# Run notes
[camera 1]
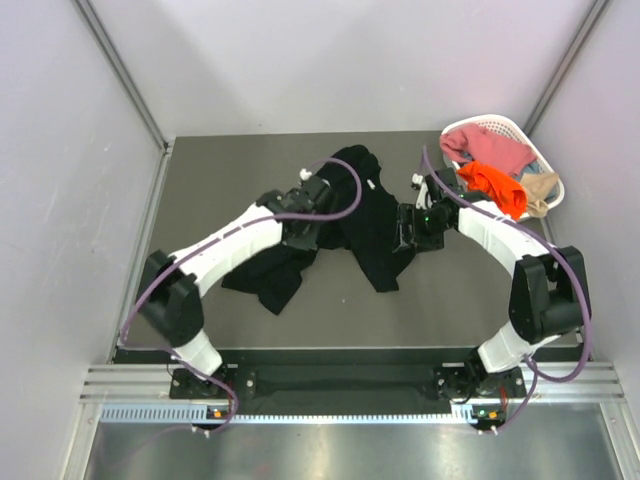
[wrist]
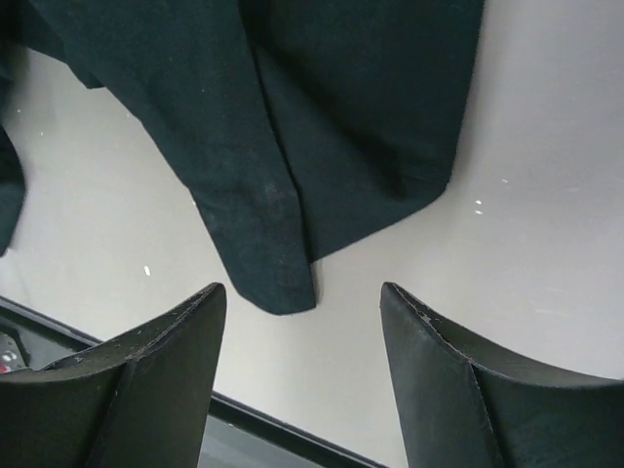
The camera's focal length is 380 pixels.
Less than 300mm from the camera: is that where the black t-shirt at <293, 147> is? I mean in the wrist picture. Yep
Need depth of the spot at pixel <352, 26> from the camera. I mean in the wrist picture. 163mm.
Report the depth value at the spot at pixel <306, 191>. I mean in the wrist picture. 209mm or so.
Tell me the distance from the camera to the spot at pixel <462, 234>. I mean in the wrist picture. I'd say 194mm.
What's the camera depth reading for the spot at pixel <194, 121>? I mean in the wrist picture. I'd say 197mm.
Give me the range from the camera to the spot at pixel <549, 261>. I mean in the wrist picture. 184mm from the camera.
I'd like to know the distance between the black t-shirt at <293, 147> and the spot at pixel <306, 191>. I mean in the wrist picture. Estimated: 27mm.
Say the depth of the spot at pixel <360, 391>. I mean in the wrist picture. 279mm, roughly.
